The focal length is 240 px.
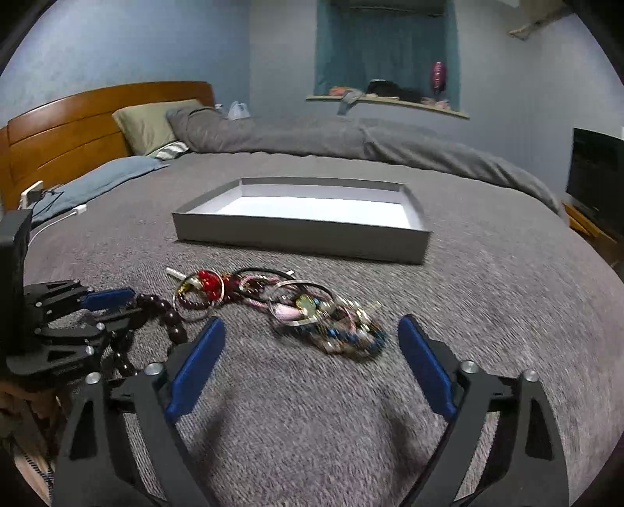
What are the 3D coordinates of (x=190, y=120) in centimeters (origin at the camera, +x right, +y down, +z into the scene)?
(-65.9, -74.9, 105.6)

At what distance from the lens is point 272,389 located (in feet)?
0.425

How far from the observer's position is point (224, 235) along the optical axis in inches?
9.84

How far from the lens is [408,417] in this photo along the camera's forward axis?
0.108 meters

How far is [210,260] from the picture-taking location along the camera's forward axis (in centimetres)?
23.1

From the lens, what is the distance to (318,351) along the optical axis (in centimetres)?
14.8

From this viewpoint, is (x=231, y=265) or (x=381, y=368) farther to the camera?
(x=231, y=265)

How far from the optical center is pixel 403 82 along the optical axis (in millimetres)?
2063

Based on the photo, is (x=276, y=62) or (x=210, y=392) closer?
(x=210, y=392)

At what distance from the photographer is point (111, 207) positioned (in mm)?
452

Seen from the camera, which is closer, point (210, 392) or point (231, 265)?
point (210, 392)

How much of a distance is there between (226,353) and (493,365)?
0.189 metres

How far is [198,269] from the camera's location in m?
0.219

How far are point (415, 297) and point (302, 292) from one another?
0.090m

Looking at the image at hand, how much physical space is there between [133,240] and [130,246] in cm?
2.2

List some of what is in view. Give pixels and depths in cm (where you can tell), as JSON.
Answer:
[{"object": "grey box", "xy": [296, 233], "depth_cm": 22.9}, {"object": "wooden headboard", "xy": [67, 128]}, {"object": "white cable", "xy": [81, 208]}, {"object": "rolled grey duvet", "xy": [350, 140], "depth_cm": 76.5}]

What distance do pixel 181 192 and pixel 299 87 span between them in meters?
2.185

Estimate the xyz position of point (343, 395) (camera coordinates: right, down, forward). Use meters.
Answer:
(0.020, 0.083, 0.125)
